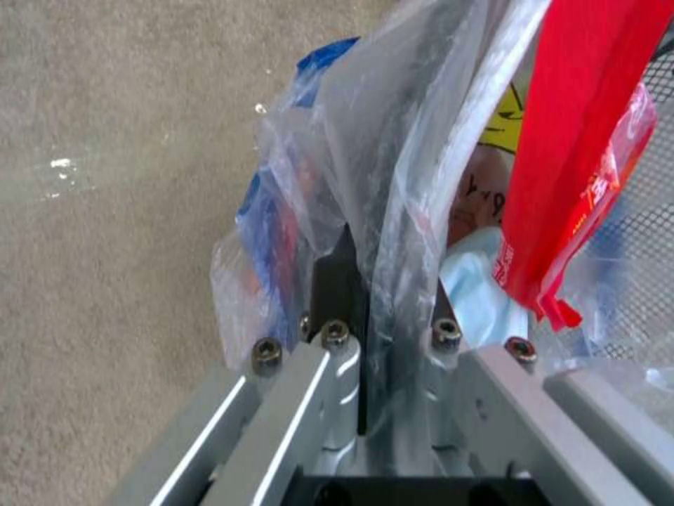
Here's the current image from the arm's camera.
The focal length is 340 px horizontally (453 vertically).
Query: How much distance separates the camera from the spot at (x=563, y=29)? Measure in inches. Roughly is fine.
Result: Roughly 4 inches.
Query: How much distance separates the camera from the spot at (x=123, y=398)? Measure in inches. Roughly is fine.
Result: Roughly 15 inches.
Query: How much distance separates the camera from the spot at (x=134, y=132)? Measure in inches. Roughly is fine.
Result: Roughly 15 inches.
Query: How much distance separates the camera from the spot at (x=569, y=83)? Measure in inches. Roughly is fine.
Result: Roughly 5 inches.
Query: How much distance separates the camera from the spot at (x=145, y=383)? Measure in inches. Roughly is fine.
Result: Roughly 15 inches.
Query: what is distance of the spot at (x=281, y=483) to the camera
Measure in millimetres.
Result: Estimated at 65 millimetres.
